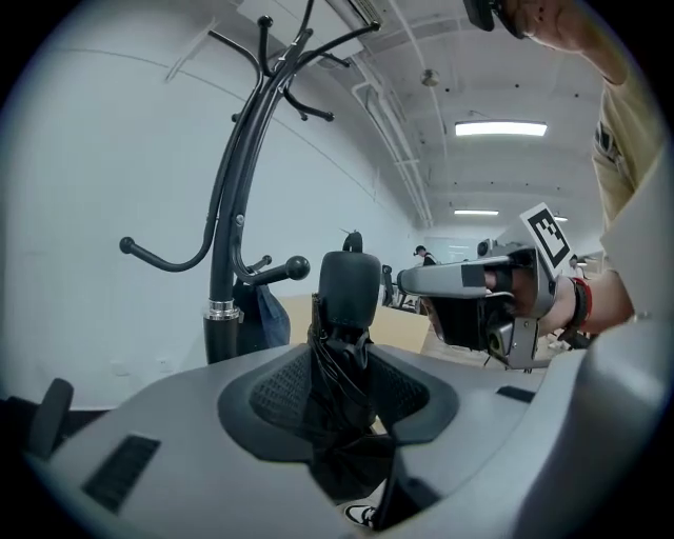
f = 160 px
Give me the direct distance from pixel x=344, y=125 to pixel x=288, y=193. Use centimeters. Approximately 161.6 cm
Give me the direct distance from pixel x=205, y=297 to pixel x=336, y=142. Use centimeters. Approximately 225.3 cm
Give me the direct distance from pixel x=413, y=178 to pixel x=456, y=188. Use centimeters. Approximately 226.5 cm
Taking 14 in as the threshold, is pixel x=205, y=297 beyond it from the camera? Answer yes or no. Yes
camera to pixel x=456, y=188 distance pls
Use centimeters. Approximately 414.0 cm
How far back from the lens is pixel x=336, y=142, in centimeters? Approximately 179.9 cm
